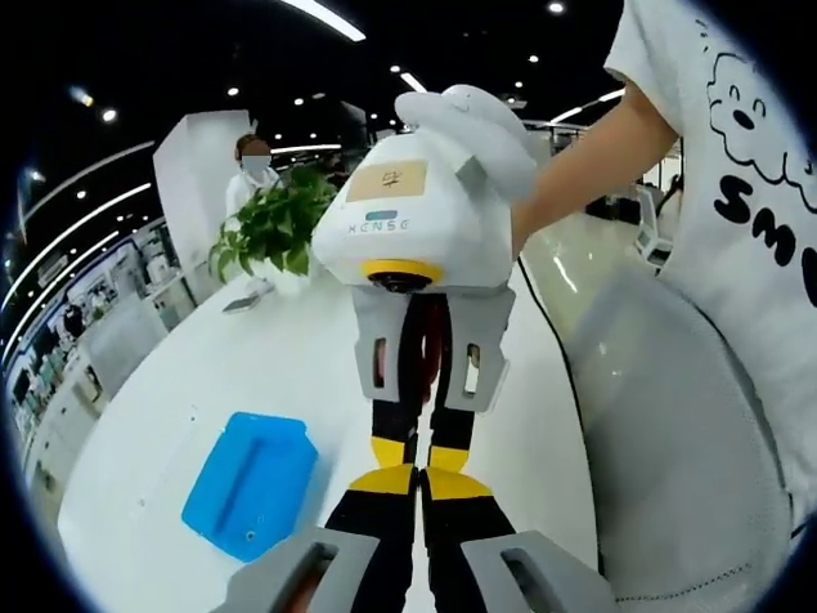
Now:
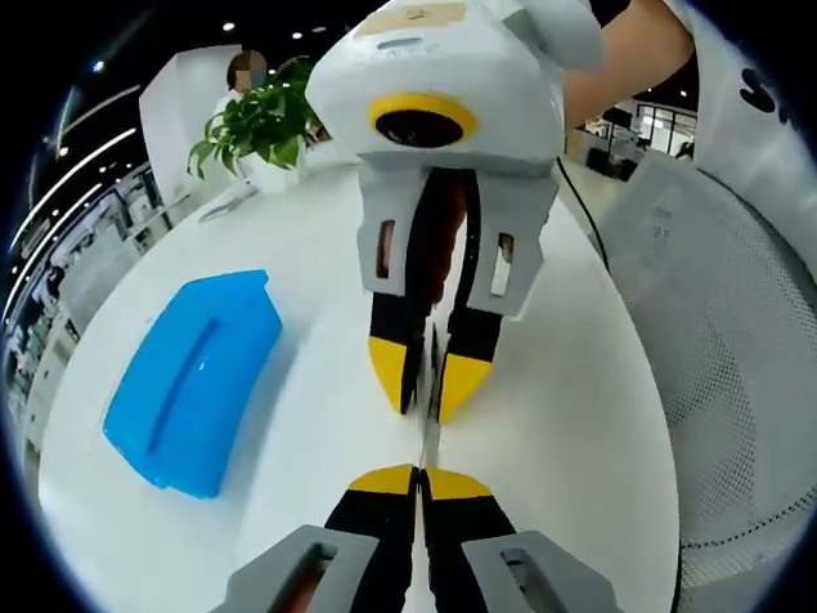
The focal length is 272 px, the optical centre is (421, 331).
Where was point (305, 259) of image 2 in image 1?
[327, 389]
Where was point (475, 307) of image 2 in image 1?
moved
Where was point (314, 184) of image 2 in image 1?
[323, 288]
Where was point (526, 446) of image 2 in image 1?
hidden
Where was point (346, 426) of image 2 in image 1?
hidden
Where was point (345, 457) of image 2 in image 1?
hidden
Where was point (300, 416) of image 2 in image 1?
hidden
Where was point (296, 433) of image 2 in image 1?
hidden
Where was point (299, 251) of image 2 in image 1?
[321, 379]
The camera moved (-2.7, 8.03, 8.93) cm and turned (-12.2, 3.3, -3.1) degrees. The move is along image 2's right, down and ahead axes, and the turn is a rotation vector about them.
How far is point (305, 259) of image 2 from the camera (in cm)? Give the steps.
In image 1: (327, 389)
Lens distortion: too large to triangulate
Estimated depth ≈ 28.8 cm
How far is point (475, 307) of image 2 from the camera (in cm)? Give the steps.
In image 1: it moved, so can't triangulate
Estimated depth ≈ 11.1 cm
